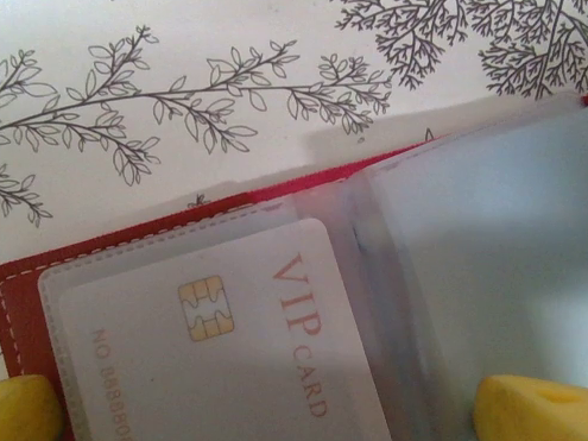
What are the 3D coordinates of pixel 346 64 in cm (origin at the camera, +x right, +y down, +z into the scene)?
(1.2, -3.5, 10.5)

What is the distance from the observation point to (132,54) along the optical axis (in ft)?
0.332

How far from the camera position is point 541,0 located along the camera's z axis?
0.360 feet

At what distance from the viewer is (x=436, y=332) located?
0.089 metres

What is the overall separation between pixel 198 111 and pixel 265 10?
0.028 metres

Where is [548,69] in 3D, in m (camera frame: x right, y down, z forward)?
(0.058, -0.034, 0.108)

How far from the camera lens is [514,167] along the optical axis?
94 millimetres

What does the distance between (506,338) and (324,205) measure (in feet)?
0.142

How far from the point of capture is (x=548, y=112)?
101 mm

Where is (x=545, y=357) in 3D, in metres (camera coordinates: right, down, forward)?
(0.049, 0.026, 0.091)

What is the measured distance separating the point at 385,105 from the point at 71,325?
82mm

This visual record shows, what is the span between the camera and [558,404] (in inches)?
3.04

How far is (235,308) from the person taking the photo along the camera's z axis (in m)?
0.094

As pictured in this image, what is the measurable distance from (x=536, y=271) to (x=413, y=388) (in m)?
0.033

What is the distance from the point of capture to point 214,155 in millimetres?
101

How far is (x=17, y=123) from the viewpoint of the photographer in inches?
3.85

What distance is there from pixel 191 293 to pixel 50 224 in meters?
0.034

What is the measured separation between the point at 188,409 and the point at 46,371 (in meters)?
0.030
